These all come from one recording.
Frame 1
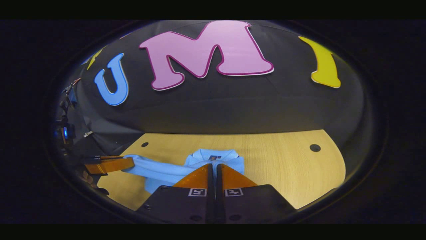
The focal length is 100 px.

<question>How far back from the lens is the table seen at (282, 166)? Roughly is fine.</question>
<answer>Its depth is about 11 inches.</answer>
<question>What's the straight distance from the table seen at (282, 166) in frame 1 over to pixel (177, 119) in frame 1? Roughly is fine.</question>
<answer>Close to 19 inches.</answer>
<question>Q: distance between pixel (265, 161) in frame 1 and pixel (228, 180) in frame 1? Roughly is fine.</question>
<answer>Close to 12 inches.</answer>
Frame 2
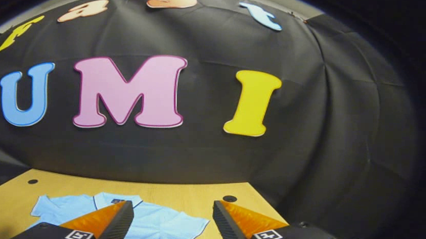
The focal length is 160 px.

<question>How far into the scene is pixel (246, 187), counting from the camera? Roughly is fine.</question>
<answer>It's about 26 inches away.</answer>
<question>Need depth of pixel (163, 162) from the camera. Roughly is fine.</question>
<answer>22 inches or so.</answer>
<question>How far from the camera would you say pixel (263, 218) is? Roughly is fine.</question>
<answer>4 inches from the camera.</answer>
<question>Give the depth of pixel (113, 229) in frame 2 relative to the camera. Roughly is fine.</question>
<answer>2 inches or so.</answer>
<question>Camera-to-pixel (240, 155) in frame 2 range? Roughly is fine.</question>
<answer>Maybe 25 inches.</answer>
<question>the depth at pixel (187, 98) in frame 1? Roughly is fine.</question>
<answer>13 inches or so.</answer>
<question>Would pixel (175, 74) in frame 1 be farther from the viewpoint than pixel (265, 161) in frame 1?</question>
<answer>No</answer>
